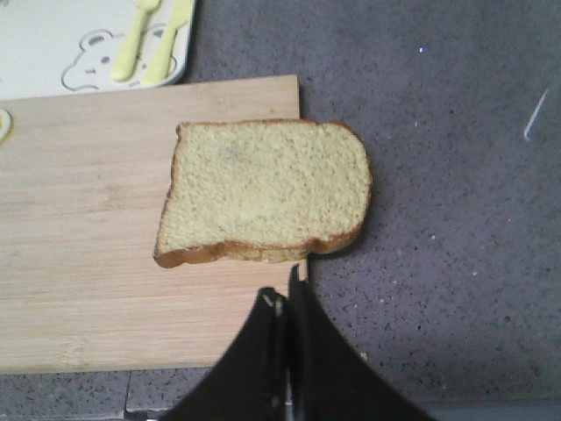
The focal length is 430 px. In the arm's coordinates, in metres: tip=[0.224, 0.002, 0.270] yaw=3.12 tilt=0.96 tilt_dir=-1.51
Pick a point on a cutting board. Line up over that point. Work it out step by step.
Cutting board: at (88, 303)
Where the gripper would land: (321, 410)
Error right in the image ≈ -0.146 m
Error up in the image ≈ 0.066 m
Image right, in the arm's axes = (cos(yaw), sin(yaw)) = (cos(3.12), sin(3.12)) = (-1.000, 0.022)
Image up, in the arm's axes = (-sin(yaw), cos(yaw)) = (-0.022, -1.000)
Move = error right × image right + error up × image up = -0.146 × (-1.000, 0.022) + 0.066 × (-0.022, -1.000) = (0.145, -0.069) m
Target = tip + move = (0.224, 0.002) + (0.145, -0.069) = (0.369, -0.067) m
Length of the move = √(0.145² + (-0.069)²) = 0.161 m
Lined up before moving (within 0.02 m)? 0.161 ≥ 0.02, so no
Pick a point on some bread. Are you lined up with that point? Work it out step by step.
Bread: at (269, 190)
Where the gripper would land: (321, 410)
Error right in the image ≈ -0.025 m
Error up in the image ≈ 0.130 m
Image right, in the arm's axes = (cos(yaw), sin(yaw)) = (cos(3.12), sin(3.12)) = (-1.000, 0.022)
Image up, in the arm's axes = (-sin(yaw), cos(yaw)) = (-0.022, -1.000)
Move = error right × image right + error up × image up = -0.025 × (-1.000, 0.022) + 0.130 × (-0.022, -1.000) = (0.022, -0.131) m
Target = tip + move = (0.224, 0.002) + (0.022, -0.131) = (0.246, -0.129) m
Length of the move = √(0.022² + (-0.131)²) = 0.133 m
Lined up (within 0.02 m)? 0.133 ≥ 0.02, so no
